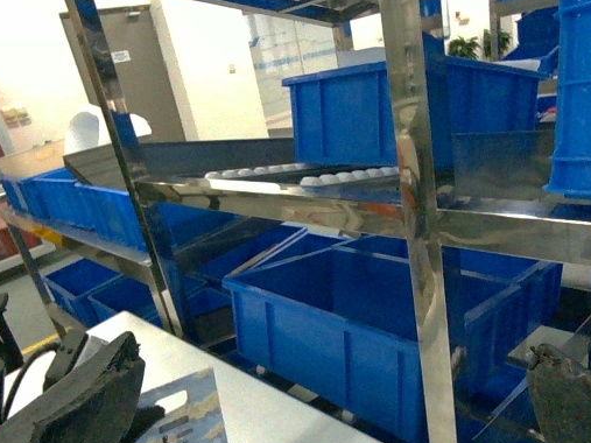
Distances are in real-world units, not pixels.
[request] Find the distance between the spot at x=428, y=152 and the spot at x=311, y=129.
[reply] around 0.485 m
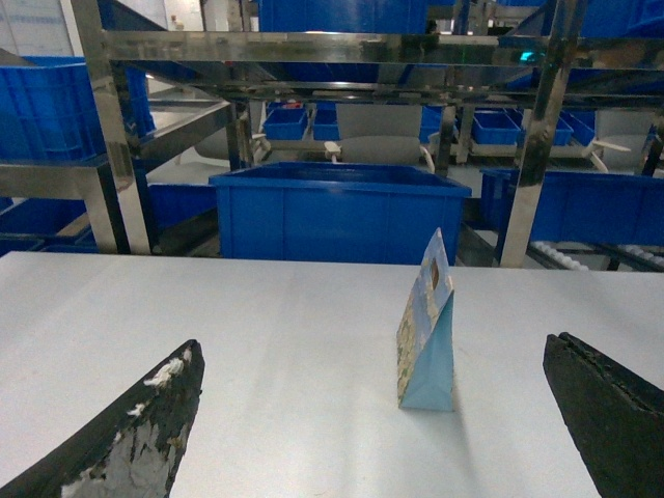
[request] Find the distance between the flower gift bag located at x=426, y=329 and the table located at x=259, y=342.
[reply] around 0.229 m
